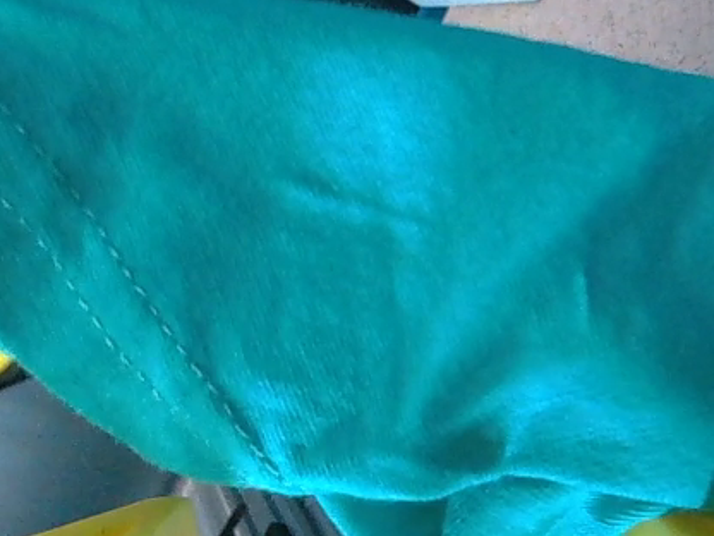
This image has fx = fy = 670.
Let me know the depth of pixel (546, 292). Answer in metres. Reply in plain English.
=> Looking through the camera, pixel (546, 292) is about 0.073 meters away.
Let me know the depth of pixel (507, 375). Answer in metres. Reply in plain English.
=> Looking through the camera, pixel (507, 375) is about 0.074 meters away.
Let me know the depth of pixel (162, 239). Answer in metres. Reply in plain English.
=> Looking through the camera, pixel (162, 239) is about 0.073 meters away.
